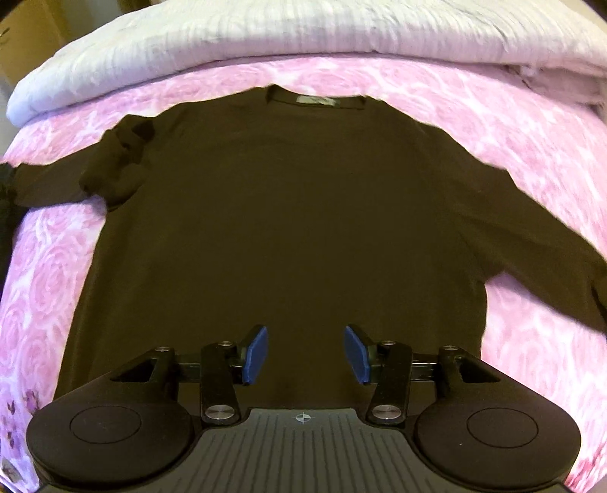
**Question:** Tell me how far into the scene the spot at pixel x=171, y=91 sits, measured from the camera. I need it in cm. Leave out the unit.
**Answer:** 37.1

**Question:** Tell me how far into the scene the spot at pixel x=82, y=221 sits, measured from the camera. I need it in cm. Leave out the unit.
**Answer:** 27.6

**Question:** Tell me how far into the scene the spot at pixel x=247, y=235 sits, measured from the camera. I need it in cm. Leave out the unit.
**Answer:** 24.2

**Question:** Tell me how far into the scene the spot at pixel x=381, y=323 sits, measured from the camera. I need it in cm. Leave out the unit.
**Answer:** 20.3

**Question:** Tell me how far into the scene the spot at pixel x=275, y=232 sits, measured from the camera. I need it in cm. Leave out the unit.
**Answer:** 24.1

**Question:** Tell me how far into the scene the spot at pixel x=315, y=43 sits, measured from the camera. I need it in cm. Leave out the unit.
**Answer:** 36.4

